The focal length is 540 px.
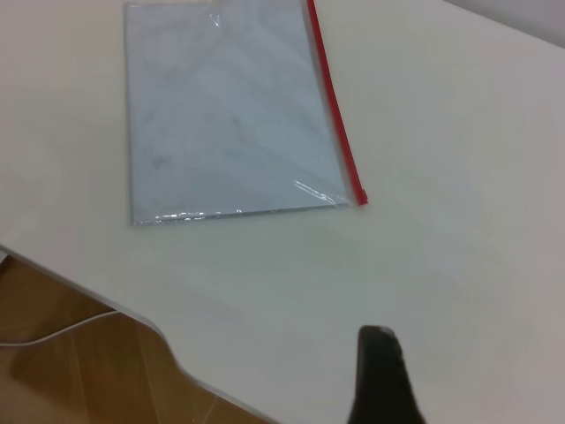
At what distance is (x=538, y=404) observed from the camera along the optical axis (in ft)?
1.537

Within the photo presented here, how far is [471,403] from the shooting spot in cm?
46.4

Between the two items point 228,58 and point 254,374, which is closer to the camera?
point 254,374

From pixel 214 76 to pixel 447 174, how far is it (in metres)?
0.285

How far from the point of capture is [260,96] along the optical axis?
61.5 cm

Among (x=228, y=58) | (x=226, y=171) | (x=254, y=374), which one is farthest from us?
(x=228, y=58)

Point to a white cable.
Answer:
[86, 321]

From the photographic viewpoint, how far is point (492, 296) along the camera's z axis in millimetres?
516

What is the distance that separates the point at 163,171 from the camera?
55.2 centimetres

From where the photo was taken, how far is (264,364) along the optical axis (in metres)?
0.463

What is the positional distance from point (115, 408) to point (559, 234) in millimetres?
1045

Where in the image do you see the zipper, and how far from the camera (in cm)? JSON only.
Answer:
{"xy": [335, 105], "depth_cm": 61.9}

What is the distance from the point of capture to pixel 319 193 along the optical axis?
1.825ft

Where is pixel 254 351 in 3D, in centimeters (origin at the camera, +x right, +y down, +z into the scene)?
(-2.0, 11.7, 46.8)

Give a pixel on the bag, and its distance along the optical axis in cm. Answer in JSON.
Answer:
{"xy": [225, 116], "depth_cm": 59.6}

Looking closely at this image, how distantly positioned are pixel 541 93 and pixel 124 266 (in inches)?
20.83

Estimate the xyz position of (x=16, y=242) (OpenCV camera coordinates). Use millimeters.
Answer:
(-240, 24, 498)

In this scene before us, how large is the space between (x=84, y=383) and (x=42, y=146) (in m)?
0.878

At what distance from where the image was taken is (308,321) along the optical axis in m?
0.486

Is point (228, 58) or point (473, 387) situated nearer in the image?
point (473, 387)
